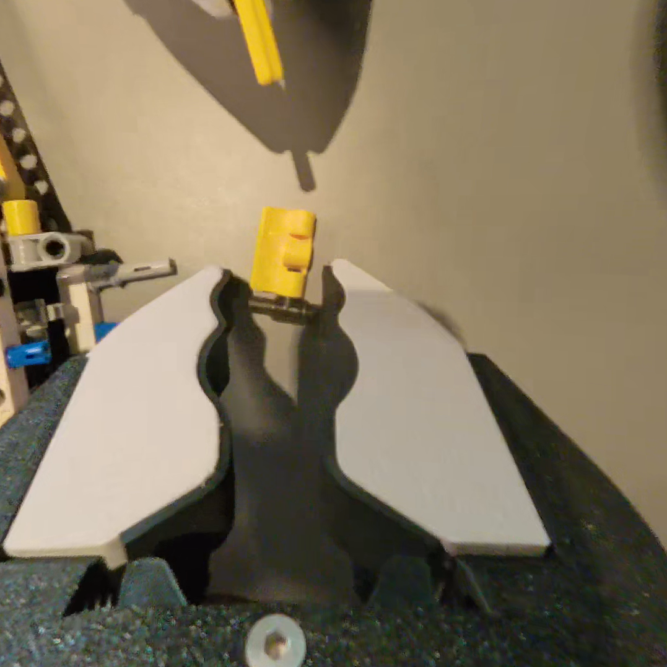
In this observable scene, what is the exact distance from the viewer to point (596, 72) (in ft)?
0.478

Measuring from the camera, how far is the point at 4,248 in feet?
0.358

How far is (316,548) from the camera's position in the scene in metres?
0.158

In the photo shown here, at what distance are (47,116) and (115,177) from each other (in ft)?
0.085

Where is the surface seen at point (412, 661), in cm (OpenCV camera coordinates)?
(0.7, 3.2, 5.2)

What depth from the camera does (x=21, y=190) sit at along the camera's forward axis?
0.118m

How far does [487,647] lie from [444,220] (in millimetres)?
116

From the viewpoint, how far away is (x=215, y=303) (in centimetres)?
10.7

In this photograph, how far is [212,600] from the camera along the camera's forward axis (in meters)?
0.158

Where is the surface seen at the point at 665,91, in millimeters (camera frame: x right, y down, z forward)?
(92, -69, 148)

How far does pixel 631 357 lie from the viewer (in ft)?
0.521

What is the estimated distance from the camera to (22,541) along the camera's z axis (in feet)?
0.199

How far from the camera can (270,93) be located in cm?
13.8

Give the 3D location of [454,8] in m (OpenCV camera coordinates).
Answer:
(0.033, -0.092, 0.140)
